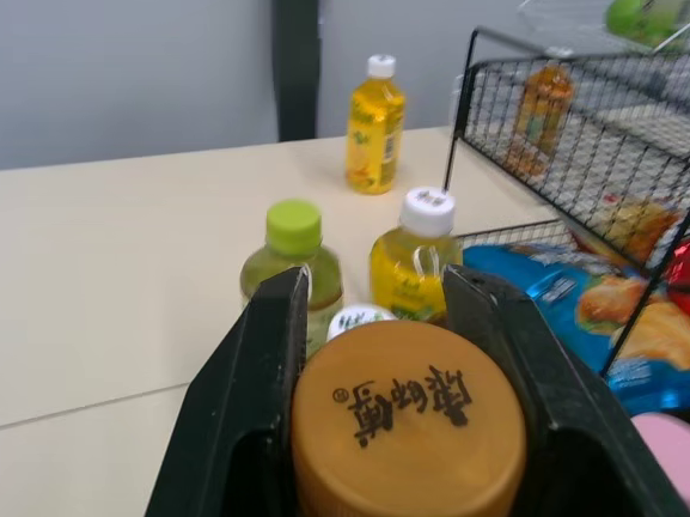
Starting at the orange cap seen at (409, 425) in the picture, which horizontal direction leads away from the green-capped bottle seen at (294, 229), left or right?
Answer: Right
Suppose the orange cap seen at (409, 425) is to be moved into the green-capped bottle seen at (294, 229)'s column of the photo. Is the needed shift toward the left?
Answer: Yes
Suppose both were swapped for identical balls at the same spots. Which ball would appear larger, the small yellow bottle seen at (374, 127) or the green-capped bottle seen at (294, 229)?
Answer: The green-capped bottle
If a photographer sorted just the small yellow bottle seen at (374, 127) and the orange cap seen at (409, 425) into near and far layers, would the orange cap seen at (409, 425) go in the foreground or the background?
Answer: The foreground
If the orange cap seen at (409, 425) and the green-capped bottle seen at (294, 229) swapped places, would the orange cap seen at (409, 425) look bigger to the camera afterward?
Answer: No
